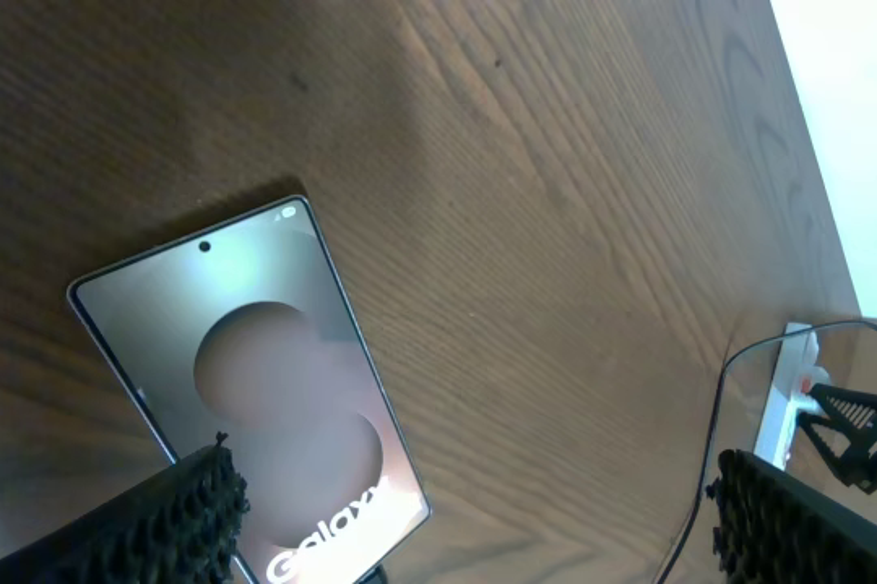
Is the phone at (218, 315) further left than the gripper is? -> Yes
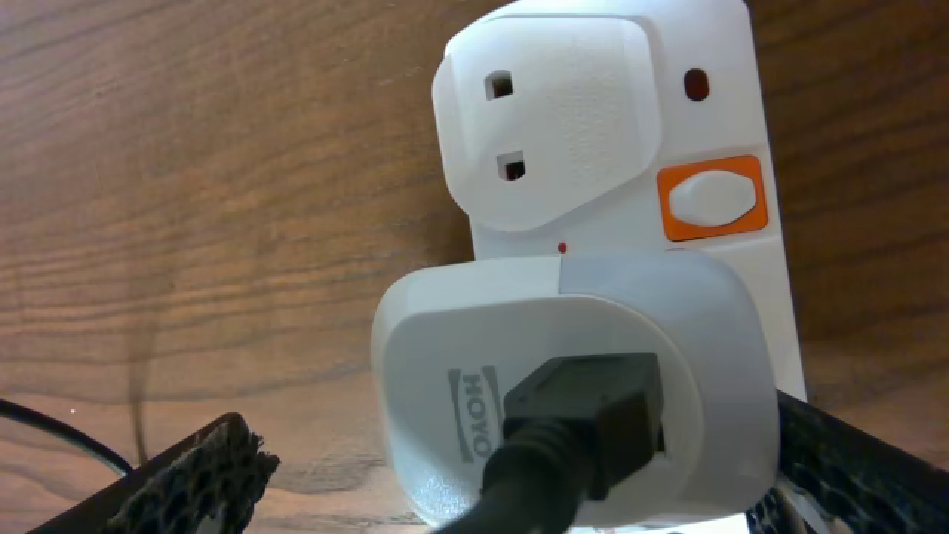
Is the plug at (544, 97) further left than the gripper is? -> No
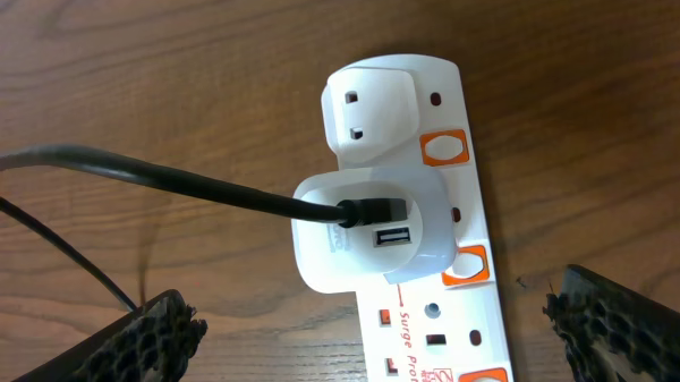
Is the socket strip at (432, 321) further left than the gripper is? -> No
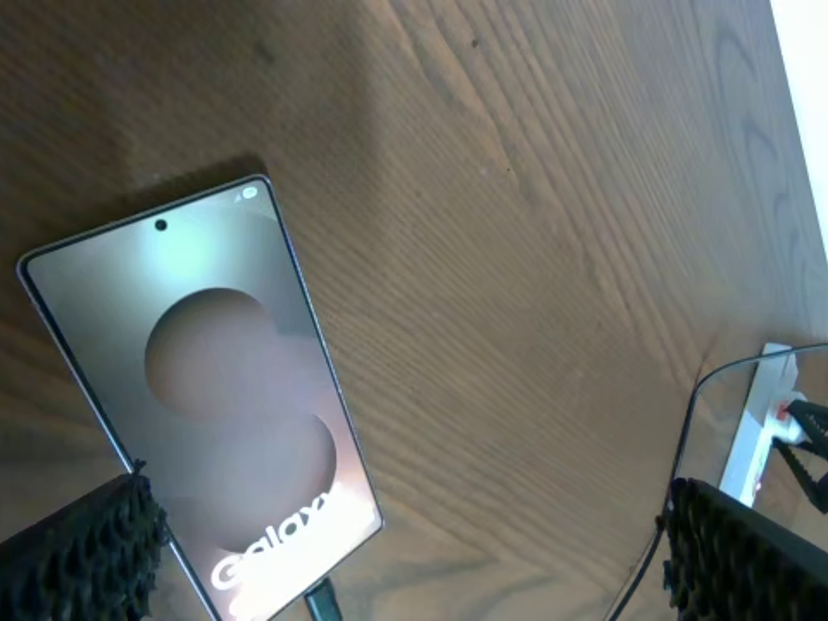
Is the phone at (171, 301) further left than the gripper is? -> Yes
